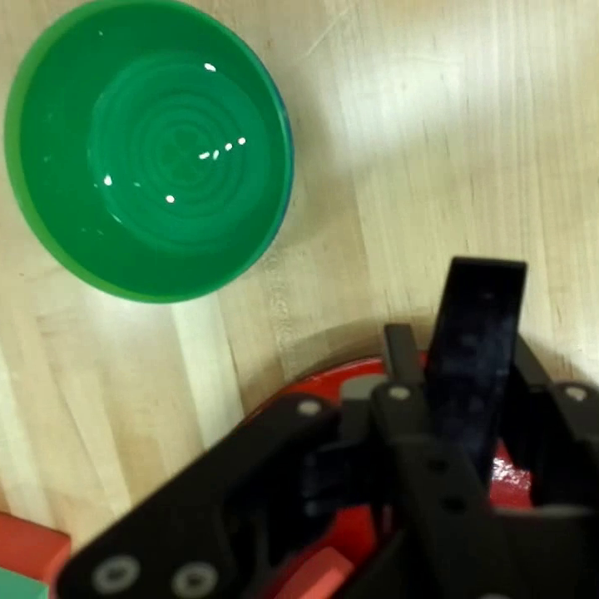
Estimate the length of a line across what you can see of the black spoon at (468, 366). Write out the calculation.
Actual span ≈ 2.0 cm
Edge pixels: (427, 359), (508, 374)
Span in the image = sqrt((508 - 427)^2 + (374 - 359)^2) = 82 px
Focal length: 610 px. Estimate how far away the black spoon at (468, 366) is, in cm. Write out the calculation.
Depth = focal length * actual span / span in the image = 610 * 2.0 / 82 = 14.9 cm
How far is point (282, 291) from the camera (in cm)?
30.8
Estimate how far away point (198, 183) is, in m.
0.289
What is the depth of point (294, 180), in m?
0.294
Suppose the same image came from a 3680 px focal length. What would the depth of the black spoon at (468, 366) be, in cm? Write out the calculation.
Depth = focal length * actual span / span in the image = 3680 * 2.0 / 82 = 89.8 cm
